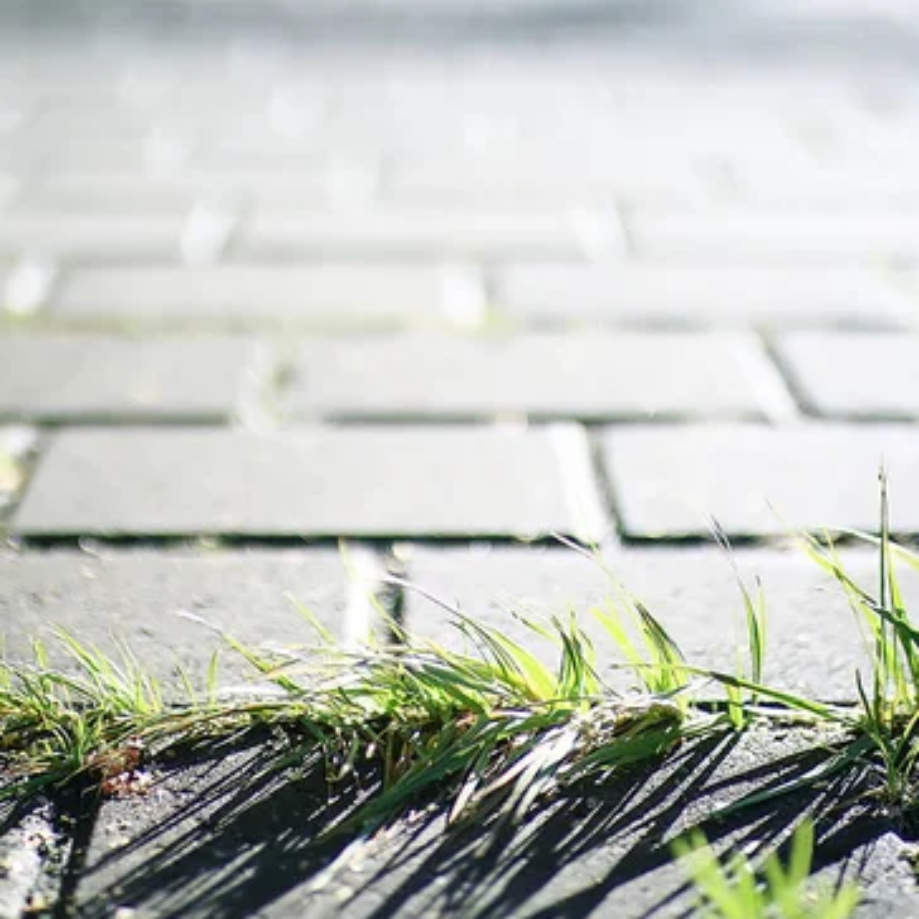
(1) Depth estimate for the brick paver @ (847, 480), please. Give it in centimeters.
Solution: It's roughly 67.1 centimeters from the lens.
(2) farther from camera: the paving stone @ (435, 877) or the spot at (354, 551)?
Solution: It's the spot at (354, 551).
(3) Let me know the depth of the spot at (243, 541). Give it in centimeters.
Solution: Somewhere near 64.3 centimeters.
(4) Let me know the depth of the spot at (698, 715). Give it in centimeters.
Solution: It's about 54.5 centimeters away.
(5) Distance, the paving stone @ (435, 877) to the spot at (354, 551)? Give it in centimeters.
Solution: It comes to 15.8 centimeters.
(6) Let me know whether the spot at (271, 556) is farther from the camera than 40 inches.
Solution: No.
